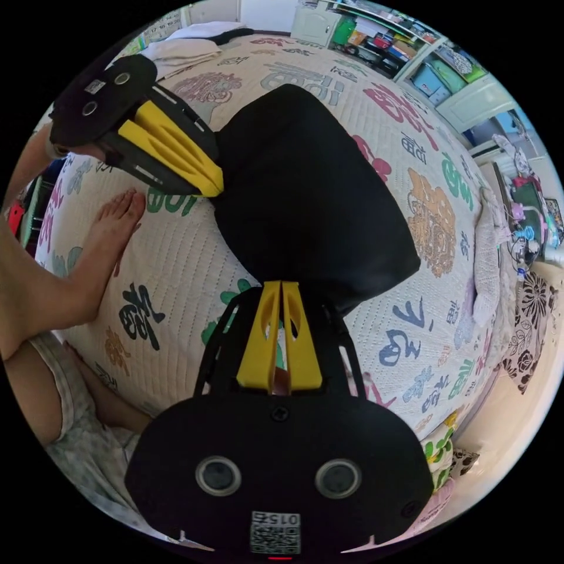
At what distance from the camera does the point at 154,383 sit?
170 mm

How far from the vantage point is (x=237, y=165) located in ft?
0.47

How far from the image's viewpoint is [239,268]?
16.3cm

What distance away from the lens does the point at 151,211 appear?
0.15 meters

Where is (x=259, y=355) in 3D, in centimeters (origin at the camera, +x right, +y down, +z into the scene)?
(-1.0, 3.0, 6.9)

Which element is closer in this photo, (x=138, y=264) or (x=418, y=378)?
(x=138, y=264)

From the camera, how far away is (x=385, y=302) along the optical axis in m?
0.19

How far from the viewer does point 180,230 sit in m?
0.15

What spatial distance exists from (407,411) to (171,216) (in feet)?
1.75

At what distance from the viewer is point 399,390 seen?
214 millimetres

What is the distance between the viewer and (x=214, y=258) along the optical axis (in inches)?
6.31

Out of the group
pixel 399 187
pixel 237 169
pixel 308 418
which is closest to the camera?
pixel 308 418

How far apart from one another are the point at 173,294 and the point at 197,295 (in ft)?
0.10

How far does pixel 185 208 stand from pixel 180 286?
0.288 ft

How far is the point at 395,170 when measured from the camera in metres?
0.18

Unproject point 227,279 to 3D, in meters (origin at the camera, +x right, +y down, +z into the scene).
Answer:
(-0.055, -0.008, 0.163)

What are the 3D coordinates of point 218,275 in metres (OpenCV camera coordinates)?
(-0.064, -0.012, 0.162)

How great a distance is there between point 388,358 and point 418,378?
0.13 meters

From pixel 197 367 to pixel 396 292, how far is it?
0.27m

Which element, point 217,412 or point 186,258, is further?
point 186,258

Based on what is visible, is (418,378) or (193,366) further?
(418,378)

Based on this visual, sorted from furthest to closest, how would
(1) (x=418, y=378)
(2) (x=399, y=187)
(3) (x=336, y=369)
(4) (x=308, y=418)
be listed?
(1) (x=418, y=378) > (2) (x=399, y=187) > (3) (x=336, y=369) > (4) (x=308, y=418)

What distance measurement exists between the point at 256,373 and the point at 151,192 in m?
0.24
